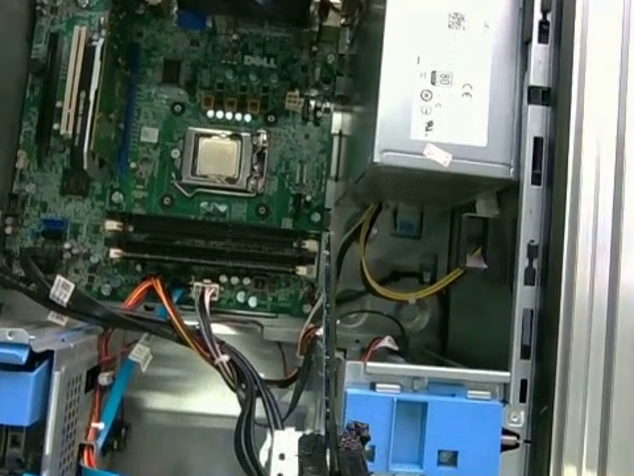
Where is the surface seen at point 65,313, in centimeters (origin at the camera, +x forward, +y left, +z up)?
(33.4, 16.5, -4.9)

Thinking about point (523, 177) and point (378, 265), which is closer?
point (523, 177)

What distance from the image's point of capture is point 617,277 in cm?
46.4

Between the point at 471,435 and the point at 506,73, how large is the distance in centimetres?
19.6

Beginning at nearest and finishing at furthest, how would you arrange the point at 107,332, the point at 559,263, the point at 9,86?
the point at 559,263 → the point at 107,332 → the point at 9,86

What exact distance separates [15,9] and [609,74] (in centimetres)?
49.7

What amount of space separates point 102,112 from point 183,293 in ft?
0.459

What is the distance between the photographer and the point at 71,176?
0.401 meters

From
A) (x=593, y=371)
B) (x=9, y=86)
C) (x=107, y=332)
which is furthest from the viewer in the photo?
(x=593, y=371)

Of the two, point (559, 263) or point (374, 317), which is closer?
point (559, 263)

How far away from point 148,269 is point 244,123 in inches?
5.43

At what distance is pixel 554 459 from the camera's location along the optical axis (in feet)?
0.865

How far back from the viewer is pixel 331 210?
0.432 meters

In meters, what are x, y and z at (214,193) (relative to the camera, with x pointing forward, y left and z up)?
(0.412, 0.081, 0.035)

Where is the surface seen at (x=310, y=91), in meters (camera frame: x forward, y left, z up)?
(0.428, 0.006, 0.119)

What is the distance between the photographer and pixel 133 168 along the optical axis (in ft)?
1.313

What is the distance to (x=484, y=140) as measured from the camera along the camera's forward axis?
0.953ft

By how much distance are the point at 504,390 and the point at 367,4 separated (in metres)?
0.262

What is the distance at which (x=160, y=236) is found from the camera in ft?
1.319

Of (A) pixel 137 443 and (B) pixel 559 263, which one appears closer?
(B) pixel 559 263

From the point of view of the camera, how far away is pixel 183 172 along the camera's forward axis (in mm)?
406

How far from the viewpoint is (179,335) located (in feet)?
1.152

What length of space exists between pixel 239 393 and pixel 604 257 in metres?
0.339
